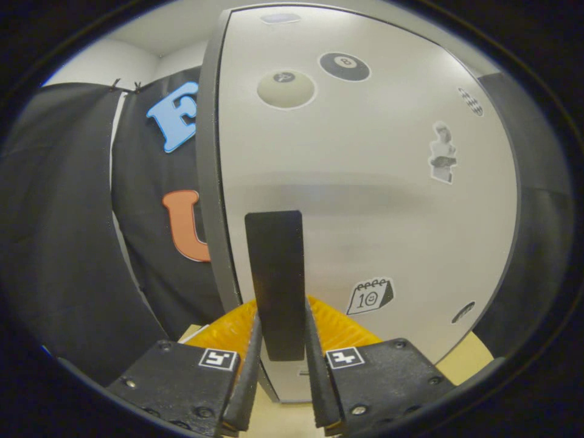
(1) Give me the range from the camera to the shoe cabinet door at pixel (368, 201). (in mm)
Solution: 143
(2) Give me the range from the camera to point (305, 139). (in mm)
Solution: 135
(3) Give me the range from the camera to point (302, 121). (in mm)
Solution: 133
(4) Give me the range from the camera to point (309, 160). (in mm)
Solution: 138
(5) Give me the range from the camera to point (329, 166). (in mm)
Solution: 139
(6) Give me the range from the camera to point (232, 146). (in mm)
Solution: 137
